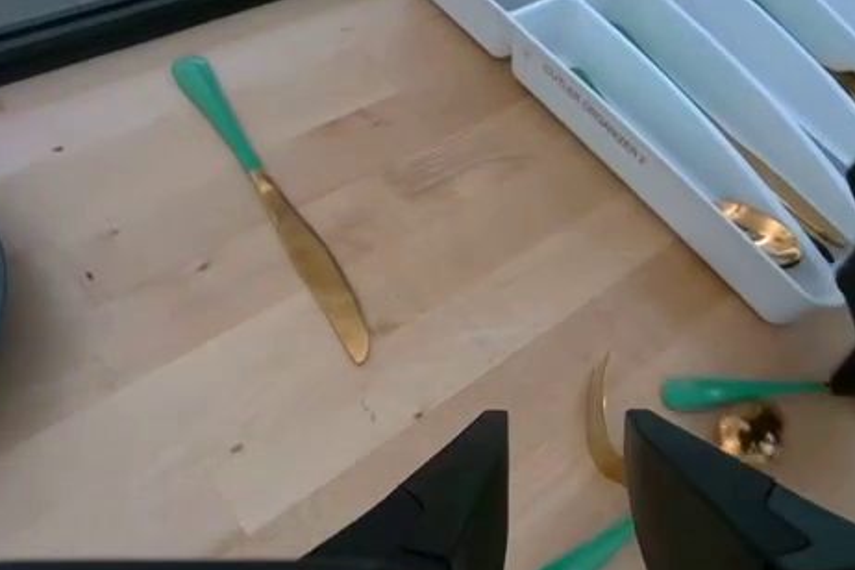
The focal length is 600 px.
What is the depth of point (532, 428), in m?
0.303
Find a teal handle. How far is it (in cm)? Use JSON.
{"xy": [193, 71], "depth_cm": 36.3}
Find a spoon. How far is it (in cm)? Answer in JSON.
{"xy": [765, 228], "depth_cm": 34.9}
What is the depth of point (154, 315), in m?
0.295
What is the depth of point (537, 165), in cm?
38.1
